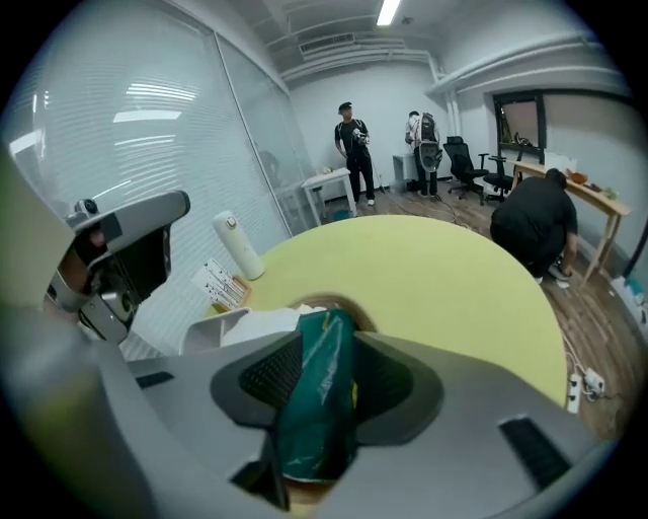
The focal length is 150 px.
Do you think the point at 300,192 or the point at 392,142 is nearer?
the point at 300,192

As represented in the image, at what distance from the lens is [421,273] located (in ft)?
0.90

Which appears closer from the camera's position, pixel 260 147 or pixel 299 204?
pixel 260 147

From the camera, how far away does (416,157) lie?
2.00 meters

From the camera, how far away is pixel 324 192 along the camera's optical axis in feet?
10.36

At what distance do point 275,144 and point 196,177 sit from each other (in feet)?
3.51

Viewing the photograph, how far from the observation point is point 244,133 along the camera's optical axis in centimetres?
78.9

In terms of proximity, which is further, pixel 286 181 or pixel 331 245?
pixel 286 181

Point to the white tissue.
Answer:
(253, 329)

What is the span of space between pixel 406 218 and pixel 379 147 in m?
2.98

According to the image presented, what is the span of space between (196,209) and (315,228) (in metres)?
0.49

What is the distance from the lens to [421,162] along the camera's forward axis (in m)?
1.80

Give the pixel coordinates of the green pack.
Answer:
(318, 396)

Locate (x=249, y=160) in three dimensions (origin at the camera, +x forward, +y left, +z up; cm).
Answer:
(84.7, 48.9, 63.1)

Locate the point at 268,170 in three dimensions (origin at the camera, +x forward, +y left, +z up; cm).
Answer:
(105.8, 43.0, 66.9)

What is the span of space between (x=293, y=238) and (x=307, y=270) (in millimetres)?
237

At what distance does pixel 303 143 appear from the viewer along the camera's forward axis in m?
2.31

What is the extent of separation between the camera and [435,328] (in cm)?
18.4

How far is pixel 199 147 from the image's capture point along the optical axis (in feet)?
1.60
